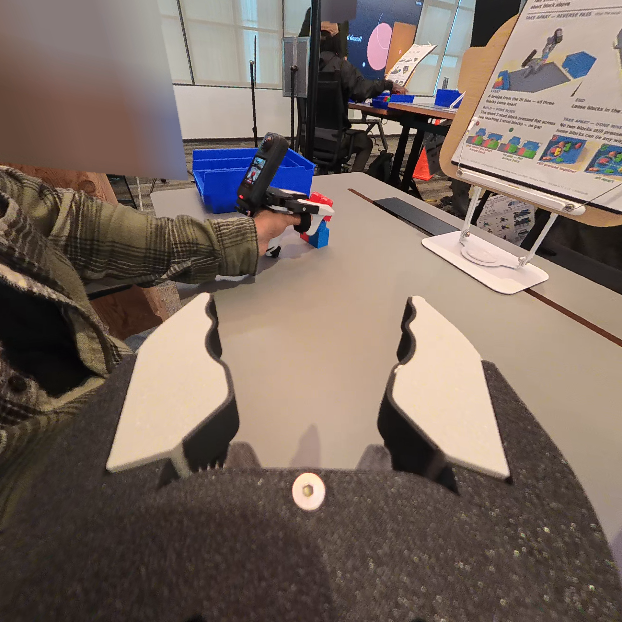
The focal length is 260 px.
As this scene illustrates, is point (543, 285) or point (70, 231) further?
point (543, 285)

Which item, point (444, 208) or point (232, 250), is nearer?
point (232, 250)

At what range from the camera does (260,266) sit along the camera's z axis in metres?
0.510

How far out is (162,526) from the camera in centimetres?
4.4

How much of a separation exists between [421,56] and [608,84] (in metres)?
2.901

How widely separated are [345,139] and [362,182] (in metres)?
1.758

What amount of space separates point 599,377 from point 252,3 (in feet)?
19.264

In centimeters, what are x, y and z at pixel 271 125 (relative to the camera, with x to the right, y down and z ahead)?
(-72.7, -339.6, 477.9)

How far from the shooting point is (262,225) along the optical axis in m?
0.443

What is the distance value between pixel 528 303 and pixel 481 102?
37.7 cm

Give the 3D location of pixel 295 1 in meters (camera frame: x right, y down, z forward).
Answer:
(-0.239, -4.715, 3.971)

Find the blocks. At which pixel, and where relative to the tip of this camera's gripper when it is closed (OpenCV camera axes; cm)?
(318,236), offset (1.6, -14.9, 40.8)

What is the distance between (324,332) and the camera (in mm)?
389

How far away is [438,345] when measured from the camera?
0.091 meters

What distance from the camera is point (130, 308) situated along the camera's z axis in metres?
0.945

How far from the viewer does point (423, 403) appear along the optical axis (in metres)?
0.071

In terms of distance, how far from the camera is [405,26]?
12.227 ft

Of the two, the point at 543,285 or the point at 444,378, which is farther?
the point at 543,285
